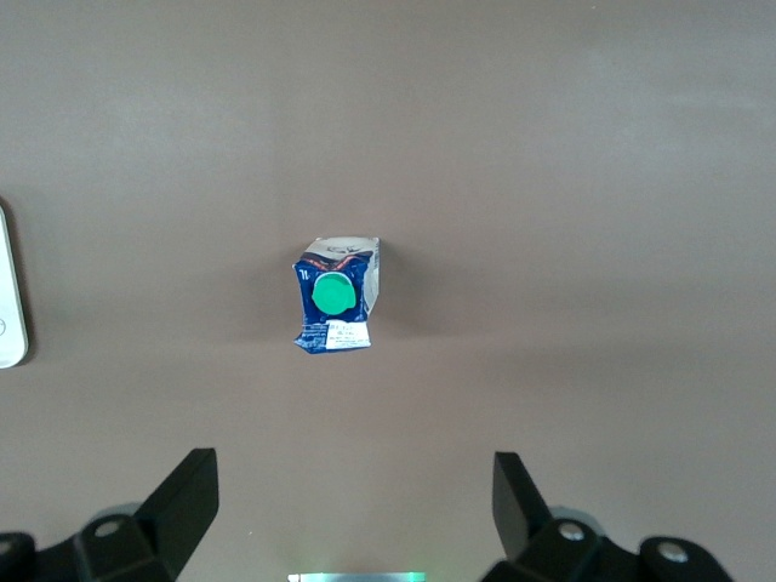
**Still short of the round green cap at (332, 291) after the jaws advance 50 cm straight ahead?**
nope

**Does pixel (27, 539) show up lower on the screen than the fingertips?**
Yep.

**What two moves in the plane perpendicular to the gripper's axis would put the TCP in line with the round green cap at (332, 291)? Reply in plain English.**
The alignment correction needed for the round green cap at (332, 291) in the tool frame is 3.3 cm to the left and 3.6 cm up.

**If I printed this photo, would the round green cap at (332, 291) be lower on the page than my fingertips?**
Nope.

